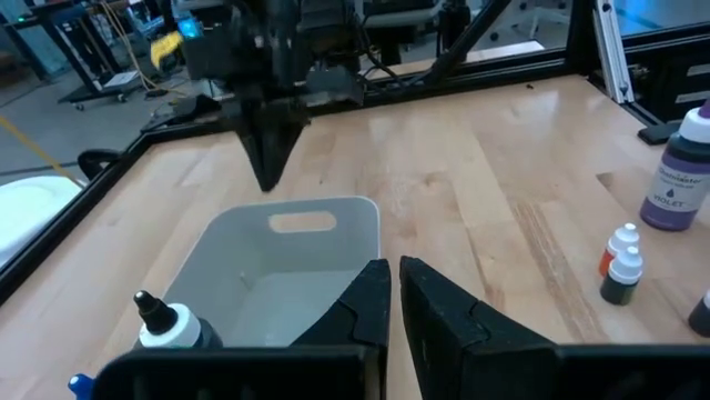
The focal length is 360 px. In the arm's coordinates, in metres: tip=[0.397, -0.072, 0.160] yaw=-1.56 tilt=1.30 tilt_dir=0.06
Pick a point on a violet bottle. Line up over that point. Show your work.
Violet bottle: pixel (677, 179)
Where the gripper would land: below the image
Offset right in the image: about 0.217 m
Offset up in the image: about 0.152 m
Image right, in the arm's axes = (cos(yaw), sin(yaw)) = (cos(-1.56), sin(-1.56)) = (0.011, -1.000)
Image up, in the arm's axes = (-sin(yaw), cos(yaw)) = (1.000, 0.011)
Move = offset right * image right + offset up * image up = 0.217 * (0.011, -1.000) + 0.152 * (1.000, 0.011) = (0.154, -0.215) m
New position = tip + move = (0.397, -0.072) + (0.154, -0.215) = (0.551, -0.287) m
Distance to move = sqrt(0.154^2 + (-0.215)^2) = 0.264 m
Lined up before the move (within 0.02 m)? 0.264 >= 0.02, so no
